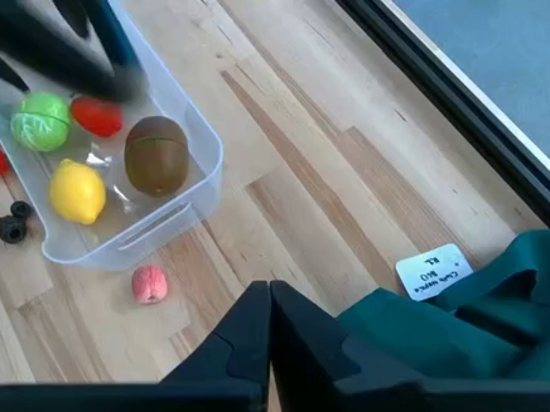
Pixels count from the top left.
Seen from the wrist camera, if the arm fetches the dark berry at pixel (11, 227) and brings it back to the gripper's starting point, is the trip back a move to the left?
No.
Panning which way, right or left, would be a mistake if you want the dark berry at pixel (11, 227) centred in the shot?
Right.
